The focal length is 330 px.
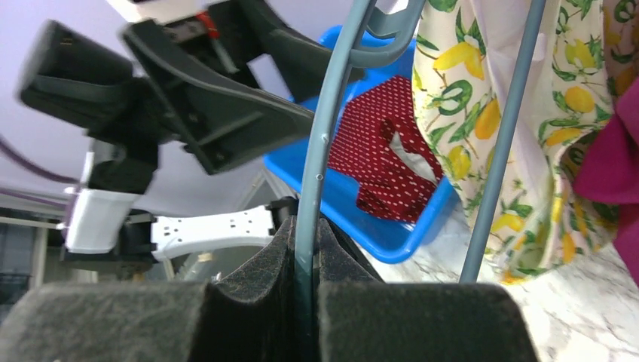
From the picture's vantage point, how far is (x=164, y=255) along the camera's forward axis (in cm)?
51.0

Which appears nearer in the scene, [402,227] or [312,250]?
[312,250]

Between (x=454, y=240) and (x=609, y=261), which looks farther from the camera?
(x=454, y=240)

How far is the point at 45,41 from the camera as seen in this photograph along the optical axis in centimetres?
22.4

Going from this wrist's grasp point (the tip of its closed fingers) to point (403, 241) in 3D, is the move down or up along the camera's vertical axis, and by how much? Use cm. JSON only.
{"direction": "down", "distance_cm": 6.8}

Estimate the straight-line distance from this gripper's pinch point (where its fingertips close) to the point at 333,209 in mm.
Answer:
380

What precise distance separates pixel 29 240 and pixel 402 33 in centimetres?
268.3

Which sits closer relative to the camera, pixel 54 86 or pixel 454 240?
pixel 54 86

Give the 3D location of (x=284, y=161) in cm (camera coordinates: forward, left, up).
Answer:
(68.1, 7.7, 4.4)

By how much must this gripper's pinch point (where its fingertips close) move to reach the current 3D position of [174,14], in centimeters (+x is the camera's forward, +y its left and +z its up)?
(7.0, 9.4, 13.3)

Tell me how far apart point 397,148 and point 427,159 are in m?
0.052

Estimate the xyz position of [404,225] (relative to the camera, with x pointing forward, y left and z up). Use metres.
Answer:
(0.538, -0.137, -0.069)

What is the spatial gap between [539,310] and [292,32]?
44.9cm

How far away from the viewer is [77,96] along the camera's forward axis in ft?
0.786

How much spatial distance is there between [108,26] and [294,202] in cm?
42.0

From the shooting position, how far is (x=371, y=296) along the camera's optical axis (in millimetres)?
33

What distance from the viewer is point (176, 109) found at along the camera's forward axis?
0.200 m

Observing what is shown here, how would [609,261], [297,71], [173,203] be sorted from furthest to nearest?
[173,203], [609,261], [297,71]

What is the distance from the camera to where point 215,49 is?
0.247 m

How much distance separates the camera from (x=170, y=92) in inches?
7.78

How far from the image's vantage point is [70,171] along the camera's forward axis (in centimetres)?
65.8

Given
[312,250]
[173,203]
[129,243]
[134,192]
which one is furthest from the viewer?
[173,203]

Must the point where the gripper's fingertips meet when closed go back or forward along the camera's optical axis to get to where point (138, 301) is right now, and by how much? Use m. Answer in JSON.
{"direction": "back", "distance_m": 0.116}

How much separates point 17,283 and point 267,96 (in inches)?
94.97

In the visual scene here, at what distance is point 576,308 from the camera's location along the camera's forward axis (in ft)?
1.301

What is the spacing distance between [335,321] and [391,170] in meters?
0.481

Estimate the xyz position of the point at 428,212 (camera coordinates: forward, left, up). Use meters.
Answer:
(0.417, -0.137, -0.037)
